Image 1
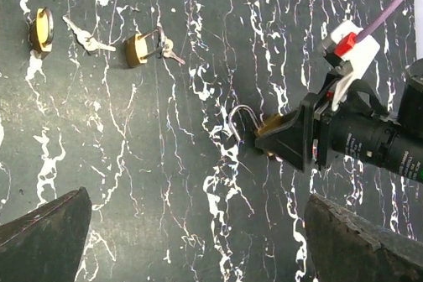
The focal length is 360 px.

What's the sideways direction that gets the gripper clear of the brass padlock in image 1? Right.
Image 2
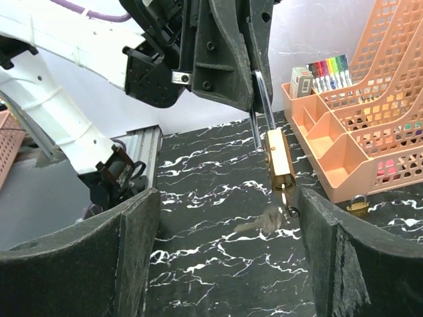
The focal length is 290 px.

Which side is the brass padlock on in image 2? Right.
